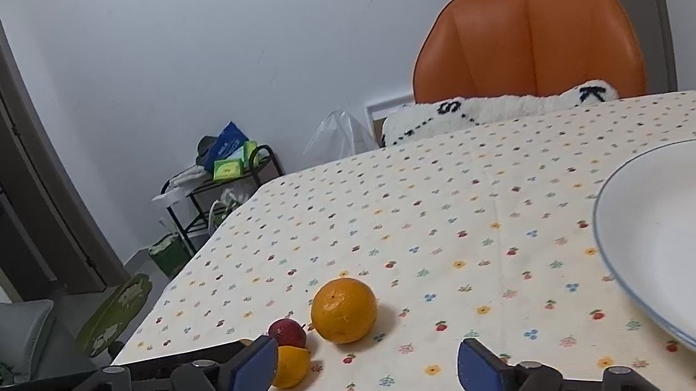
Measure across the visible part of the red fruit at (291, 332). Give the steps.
Real size ≈ 2.3 cm
Edges: (268, 329), (305, 334)
Size in the image = √((305 − 268)² + (334 − 329)²) = 37 px
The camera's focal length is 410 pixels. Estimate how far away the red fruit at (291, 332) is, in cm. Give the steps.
Distance = focal length × real size ÷ size in the image = 410 × 2.3 ÷ 37 = 25.5 cm
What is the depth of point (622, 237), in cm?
19.5
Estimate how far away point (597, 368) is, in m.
0.167
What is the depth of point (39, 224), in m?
2.310
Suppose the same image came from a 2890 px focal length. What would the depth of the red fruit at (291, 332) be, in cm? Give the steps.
Distance = focal length × real size ÷ size in the image = 2890 × 2.3 ÷ 37 = 179.6 cm
